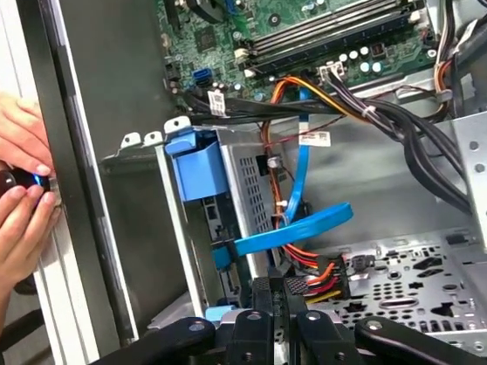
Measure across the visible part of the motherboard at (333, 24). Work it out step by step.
Actual span ~ 25.7 cm
Endpoints: (160, 24), (429, 24)
Apparent span = 429 - 160 = 269 px
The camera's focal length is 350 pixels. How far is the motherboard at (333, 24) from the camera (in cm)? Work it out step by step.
Distance = focal length * actual span / apparent span = 350 * 25.7 / 269 = 33.4 cm
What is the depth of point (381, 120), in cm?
24.2
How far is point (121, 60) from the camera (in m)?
0.285
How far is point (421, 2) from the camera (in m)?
0.265
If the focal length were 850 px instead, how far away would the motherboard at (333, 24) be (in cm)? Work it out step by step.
Distance = focal length * actual span / apparent span = 850 * 25.7 / 269 = 81.2 cm
